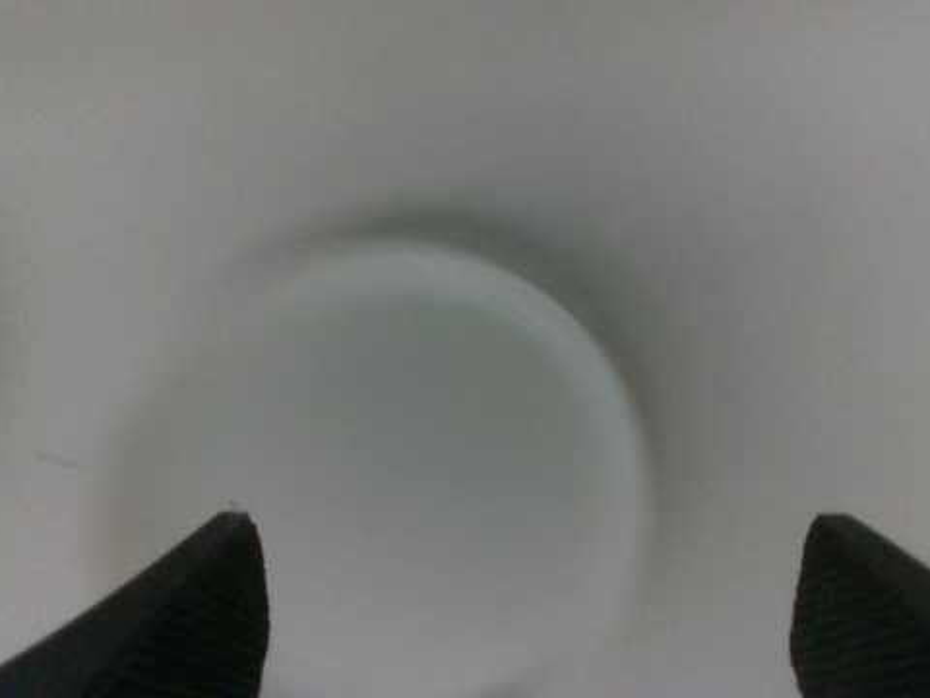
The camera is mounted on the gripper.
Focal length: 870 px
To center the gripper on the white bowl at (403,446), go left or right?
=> left
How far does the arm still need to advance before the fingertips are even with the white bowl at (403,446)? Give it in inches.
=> 7.2
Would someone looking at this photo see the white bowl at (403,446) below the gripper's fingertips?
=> no
